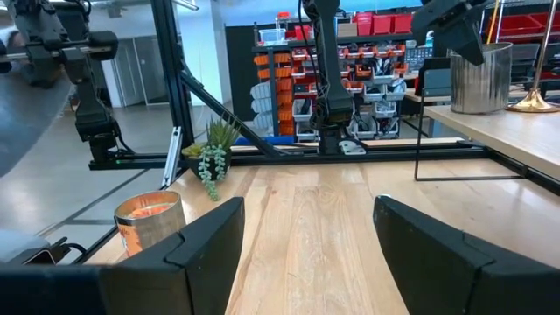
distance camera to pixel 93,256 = 403 mm
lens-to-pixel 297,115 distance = 2416 mm
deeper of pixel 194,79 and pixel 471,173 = pixel 194,79
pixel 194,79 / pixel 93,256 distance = 423 mm
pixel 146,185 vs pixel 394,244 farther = pixel 146,185
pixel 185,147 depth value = 711 mm
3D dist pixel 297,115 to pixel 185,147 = 1783 mm
